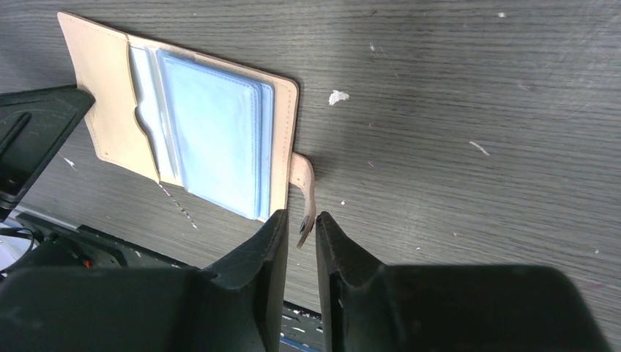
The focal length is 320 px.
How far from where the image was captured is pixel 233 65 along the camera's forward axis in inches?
6.18

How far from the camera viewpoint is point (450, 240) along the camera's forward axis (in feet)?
0.546

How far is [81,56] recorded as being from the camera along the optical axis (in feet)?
0.643

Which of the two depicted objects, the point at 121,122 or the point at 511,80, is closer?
the point at 511,80

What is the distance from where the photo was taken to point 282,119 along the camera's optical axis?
0.162 metres

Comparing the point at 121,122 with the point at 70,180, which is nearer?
the point at 121,122

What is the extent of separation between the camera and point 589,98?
10.9cm

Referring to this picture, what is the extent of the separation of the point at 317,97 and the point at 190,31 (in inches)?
2.88

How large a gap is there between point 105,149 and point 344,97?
203 millimetres

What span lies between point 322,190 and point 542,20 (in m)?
0.120

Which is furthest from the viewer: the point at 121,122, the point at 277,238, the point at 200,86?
the point at 121,122

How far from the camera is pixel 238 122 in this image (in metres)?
0.173

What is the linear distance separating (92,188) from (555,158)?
355 millimetres

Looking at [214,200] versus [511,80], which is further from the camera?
[214,200]

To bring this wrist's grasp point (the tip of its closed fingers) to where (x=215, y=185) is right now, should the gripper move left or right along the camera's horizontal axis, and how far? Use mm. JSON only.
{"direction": "left", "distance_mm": 58}

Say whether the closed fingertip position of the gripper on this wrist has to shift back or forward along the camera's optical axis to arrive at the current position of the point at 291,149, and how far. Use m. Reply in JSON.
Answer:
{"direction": "forward", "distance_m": 0.023}

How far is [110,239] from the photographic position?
354 millimetres

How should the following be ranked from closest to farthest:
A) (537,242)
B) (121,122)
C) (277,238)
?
1. (277,238)
2. (537,242)
3. (121,122)

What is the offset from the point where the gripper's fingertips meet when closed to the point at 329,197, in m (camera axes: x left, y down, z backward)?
(-0.016, -0.008, -0.035)

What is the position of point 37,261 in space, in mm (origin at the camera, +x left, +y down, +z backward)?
(313, 95, -364)

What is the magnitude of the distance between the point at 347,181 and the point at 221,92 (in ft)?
0.269

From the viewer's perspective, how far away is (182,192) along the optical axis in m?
0.242

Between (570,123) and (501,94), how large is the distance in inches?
1.03

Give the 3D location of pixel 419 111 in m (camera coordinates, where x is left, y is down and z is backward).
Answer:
(-0.048, -0.029, -0.135)

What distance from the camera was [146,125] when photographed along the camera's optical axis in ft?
0.691

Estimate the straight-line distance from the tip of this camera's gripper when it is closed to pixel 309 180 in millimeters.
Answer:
32

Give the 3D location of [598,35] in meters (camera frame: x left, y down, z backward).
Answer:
(-0.093, -0.046, -0.100)
